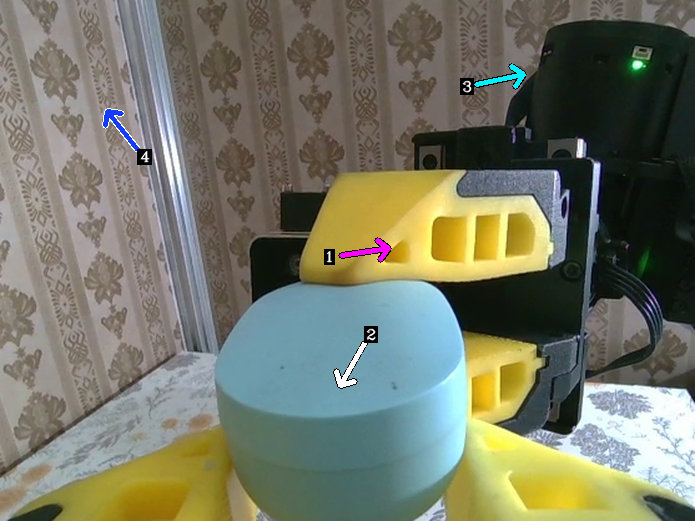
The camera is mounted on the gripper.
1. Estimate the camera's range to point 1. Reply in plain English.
Somewhere near 3.9 in.
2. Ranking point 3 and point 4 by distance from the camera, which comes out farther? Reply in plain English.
Point 4, by depth.
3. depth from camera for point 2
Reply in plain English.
Depth: 2.6 in.
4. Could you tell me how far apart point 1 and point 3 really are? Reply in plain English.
Looks like 22.3 in.
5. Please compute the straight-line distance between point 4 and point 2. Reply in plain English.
I'd say 28.8 in.
